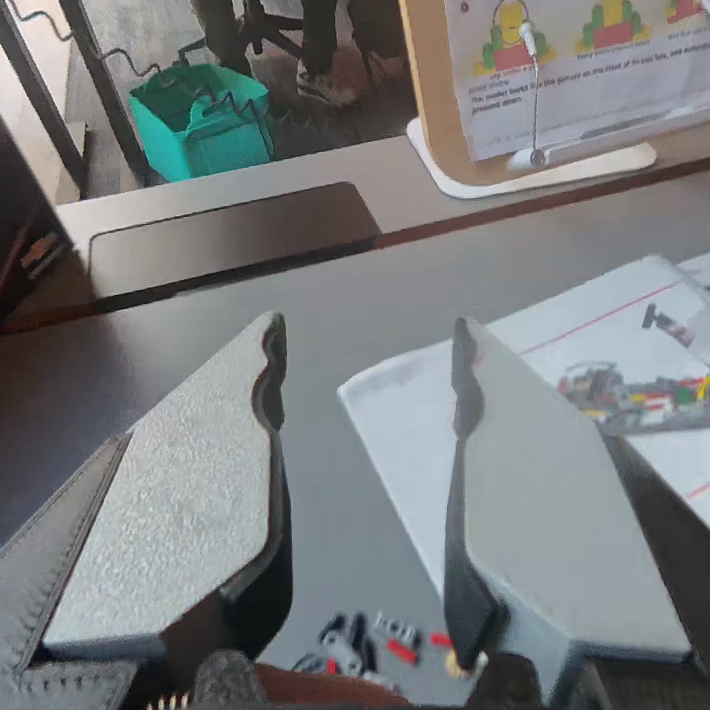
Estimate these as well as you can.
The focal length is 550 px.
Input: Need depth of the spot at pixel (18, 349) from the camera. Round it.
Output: Approximately 43 centimetres.
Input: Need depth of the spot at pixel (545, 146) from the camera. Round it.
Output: Approximately 42 centimetres.
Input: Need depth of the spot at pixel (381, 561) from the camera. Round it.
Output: Approximately 30 centimetres.
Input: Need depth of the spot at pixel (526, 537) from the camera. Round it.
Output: Approximately 7 centimetres.
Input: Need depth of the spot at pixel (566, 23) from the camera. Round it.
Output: Approximately 41 centimetres.
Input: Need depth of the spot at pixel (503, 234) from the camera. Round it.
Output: Approximately 48 centimetres.
